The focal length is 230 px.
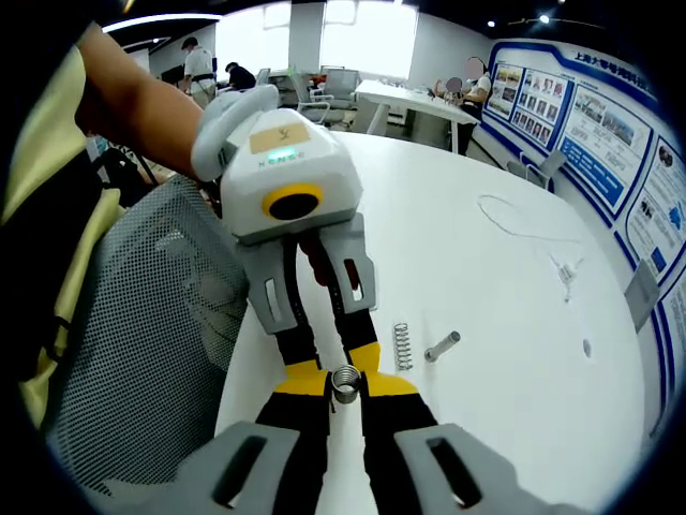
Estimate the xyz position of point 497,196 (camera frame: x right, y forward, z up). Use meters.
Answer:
(0.410, 0.498, 0.187)

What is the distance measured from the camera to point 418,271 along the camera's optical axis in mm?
306

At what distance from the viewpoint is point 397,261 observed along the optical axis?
1.031ft

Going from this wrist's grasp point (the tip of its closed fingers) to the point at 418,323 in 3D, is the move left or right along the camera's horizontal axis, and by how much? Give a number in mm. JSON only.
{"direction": "right", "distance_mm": 81}

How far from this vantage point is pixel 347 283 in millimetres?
141

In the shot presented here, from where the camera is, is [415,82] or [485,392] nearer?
[485,392]

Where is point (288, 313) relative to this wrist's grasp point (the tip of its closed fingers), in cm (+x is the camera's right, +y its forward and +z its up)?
(-4.0, 0.9, 3.2)

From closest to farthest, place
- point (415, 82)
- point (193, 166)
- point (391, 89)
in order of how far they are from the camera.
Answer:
point (193, 166), point (391, 89), point (415, 82)

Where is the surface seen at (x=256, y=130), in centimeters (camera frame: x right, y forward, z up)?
(-4.0, 8.2, 6.0)

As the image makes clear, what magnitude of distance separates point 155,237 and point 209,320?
0.361 feet

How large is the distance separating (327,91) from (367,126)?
2.831ft

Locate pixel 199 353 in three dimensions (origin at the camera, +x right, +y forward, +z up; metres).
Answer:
(-0.160, 0.194, -0.095)

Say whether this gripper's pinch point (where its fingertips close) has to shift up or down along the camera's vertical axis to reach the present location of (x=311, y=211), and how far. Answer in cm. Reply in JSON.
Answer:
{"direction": "up", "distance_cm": 8.8}

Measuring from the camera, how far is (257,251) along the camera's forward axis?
0.445 feet

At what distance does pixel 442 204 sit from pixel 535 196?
512mm

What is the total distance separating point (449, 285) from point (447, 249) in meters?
0.074

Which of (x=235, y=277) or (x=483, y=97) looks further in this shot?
(x=483, y=97)

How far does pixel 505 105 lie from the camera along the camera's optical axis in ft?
7.341

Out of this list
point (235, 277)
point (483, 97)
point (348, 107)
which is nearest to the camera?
point (235, 277)

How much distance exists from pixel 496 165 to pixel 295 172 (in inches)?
153.42

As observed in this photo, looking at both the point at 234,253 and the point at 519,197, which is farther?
the point at 519,197

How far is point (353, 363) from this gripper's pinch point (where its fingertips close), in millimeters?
10

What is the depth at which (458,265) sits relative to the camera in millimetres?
321

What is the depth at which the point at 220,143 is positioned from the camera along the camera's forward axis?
7.9 cm

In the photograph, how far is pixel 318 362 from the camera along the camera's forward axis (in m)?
0.140

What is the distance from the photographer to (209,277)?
0.224m

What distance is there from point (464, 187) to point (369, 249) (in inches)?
14.24
